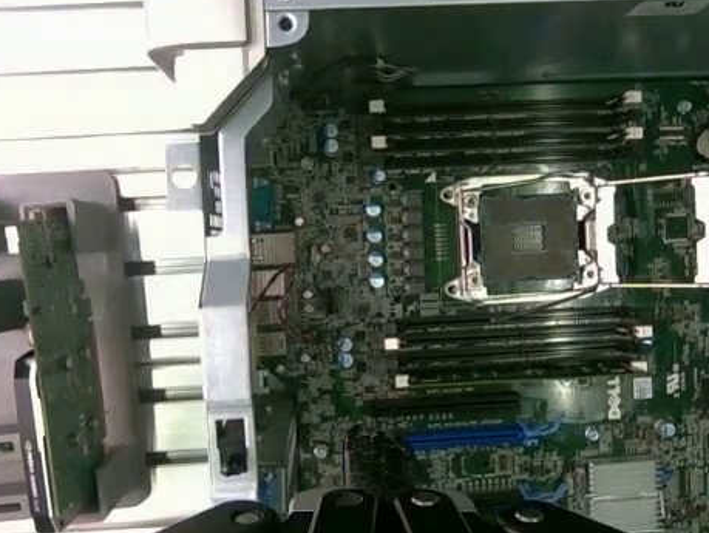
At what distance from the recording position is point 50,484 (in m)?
0.296

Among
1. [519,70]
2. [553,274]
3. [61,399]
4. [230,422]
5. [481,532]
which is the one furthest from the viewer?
[553,274]

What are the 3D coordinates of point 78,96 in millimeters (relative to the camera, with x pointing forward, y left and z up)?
(369, 169, 104)

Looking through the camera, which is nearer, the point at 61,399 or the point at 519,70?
the point at 61,399

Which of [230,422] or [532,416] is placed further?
[532,416]

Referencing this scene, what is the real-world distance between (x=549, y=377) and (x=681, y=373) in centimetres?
8.4

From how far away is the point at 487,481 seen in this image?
1.201 ft

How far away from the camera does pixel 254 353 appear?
0.216 metres

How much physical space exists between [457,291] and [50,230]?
0.226 meters

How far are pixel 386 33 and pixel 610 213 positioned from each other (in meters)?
0.182

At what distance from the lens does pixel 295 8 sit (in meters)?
0.208

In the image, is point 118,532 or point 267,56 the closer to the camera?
point 267,56

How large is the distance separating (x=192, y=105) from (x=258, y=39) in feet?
0.106

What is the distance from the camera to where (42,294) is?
298 mm

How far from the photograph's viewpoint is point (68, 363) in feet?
1.026

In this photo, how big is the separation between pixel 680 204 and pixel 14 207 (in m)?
0.402

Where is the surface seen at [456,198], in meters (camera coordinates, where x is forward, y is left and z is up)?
(0.358, -0.060, 0.040)

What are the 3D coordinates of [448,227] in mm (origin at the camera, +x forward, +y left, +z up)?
(360, -55, 23)

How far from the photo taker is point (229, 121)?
222 mm

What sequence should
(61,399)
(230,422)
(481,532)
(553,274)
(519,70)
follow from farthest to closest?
1. (553,274)
2. (519,70)
3. (61,399)
4. (230,422)
5. (481,532)

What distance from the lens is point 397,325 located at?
34.7 cm

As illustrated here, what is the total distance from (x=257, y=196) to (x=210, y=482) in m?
0.181

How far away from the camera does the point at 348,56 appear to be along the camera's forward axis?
0.283 metres
